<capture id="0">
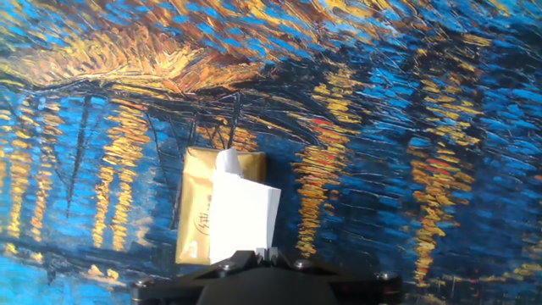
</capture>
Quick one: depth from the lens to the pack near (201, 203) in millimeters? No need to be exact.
Around 425 mm
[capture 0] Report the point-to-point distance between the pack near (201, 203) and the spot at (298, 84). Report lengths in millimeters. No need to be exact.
Around 187 mm
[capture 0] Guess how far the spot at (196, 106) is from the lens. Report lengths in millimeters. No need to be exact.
Around 489 mm
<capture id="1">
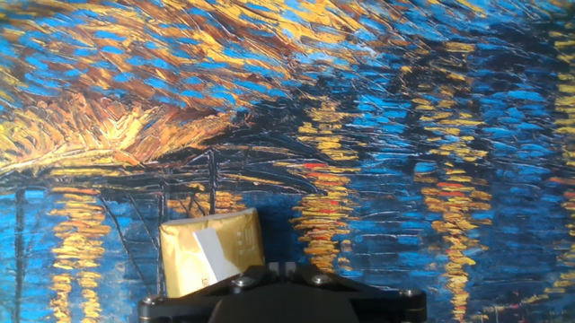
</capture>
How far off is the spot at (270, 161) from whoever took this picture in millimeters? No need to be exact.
Around 431 mm
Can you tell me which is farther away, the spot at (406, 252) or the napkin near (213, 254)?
The spot at (406, 252)
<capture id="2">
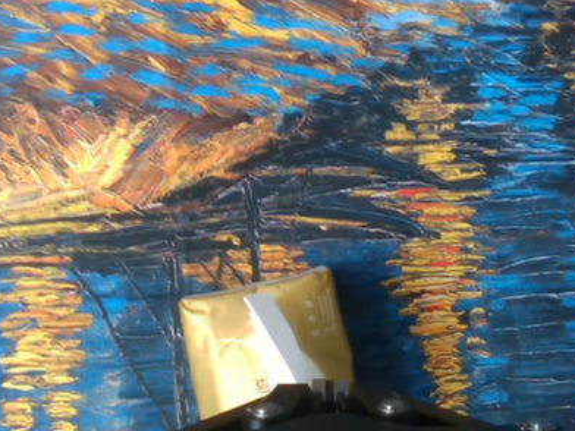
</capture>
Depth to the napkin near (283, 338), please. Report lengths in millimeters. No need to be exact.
Around 321 mm
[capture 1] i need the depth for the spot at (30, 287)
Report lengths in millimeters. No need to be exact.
Around 413 mm
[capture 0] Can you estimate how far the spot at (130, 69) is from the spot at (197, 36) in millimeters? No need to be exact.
Around 98 mm
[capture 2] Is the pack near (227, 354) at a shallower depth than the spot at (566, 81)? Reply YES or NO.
YES
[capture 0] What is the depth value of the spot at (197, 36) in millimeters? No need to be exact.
Around 490 mm
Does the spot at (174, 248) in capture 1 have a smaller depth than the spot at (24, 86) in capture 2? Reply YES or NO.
YES
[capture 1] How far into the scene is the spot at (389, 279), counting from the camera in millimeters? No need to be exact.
Around 425 mm
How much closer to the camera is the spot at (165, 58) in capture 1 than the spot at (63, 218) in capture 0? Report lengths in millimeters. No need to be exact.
72 mm
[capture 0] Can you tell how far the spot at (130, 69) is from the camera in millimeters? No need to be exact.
Around 499 mm
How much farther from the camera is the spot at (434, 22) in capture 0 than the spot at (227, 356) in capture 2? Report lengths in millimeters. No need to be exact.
93 mm
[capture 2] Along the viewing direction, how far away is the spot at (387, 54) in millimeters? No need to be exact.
Around 439 mm
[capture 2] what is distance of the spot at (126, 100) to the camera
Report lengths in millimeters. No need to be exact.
Around 443 mm
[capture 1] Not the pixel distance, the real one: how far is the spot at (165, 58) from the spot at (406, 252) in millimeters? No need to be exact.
Around 328 mm
